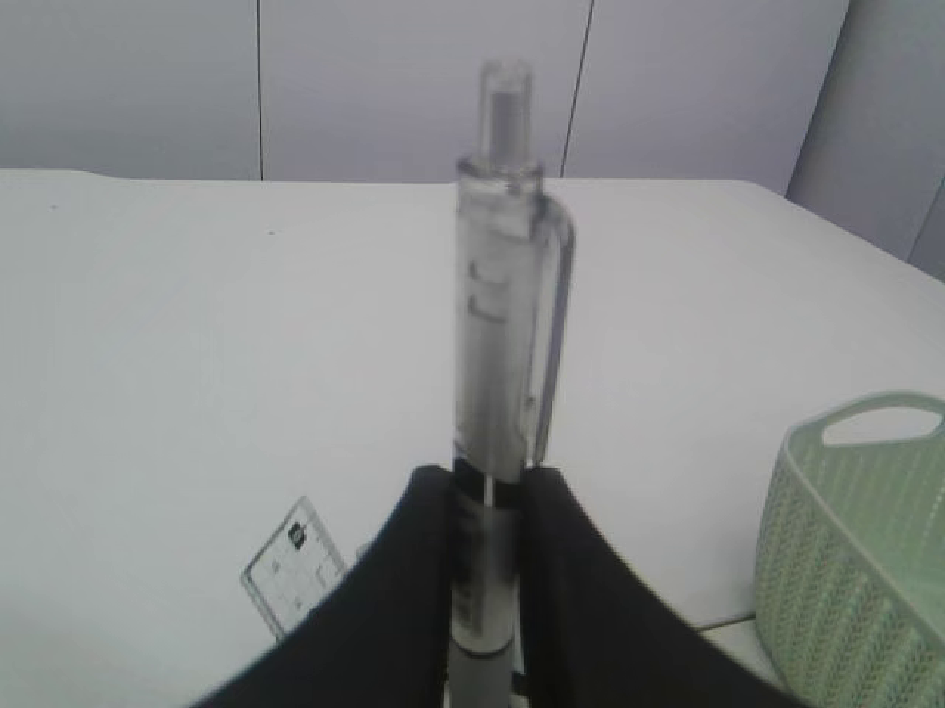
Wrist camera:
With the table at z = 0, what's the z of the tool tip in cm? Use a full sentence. The fingertips are 16.7cm off the table.
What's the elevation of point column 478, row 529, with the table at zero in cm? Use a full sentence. Measured up from the table, point column 478, row 529 is at 17.3cm.
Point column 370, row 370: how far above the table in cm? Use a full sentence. Relative to the table, the height of point column 370, row 370 is 0.0cm.
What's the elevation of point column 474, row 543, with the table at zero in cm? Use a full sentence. Measured up from the table, point column 474, row 543 is at 17.0cm.
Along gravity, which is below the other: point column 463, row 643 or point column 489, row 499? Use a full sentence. Of point column 463, row 643 and point column 489, row 499, point column 463, row 643 is lower.
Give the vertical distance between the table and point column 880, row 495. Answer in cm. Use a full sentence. Point column 880, row 495 is 4.3cm above the table.
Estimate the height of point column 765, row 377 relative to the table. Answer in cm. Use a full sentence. Relative to the table, the height of point column 765, row 377 is 0.0cm.
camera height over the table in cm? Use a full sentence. The camera is 25.3cm above the table.
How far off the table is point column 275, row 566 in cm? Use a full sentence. Relative to the table, the height of point column 275, row 566 is 13.4cm.
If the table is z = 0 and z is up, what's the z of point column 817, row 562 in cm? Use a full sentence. Relative to the table, the height of point column 817, row 562 is 6.9cm.
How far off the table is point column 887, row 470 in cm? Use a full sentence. Relative to the table, the height of point column 887, row 470 is 5.7cm.
